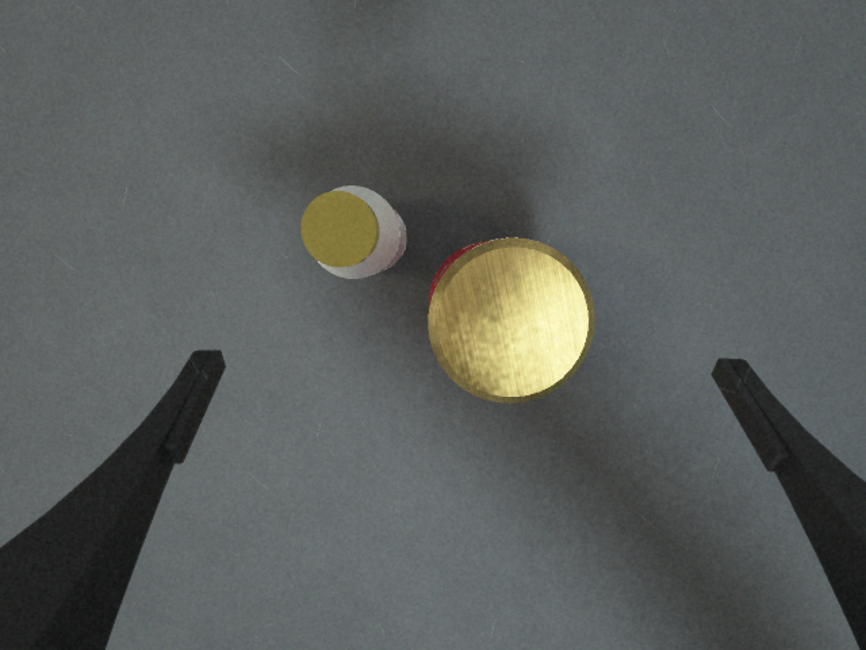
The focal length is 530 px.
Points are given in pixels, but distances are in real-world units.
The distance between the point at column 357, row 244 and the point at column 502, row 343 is 3.0 in.
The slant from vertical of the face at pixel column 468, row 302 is 90°.
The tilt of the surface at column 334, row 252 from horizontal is 0°.
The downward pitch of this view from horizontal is 82°.
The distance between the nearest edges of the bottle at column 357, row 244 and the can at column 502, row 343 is 0.9 in.
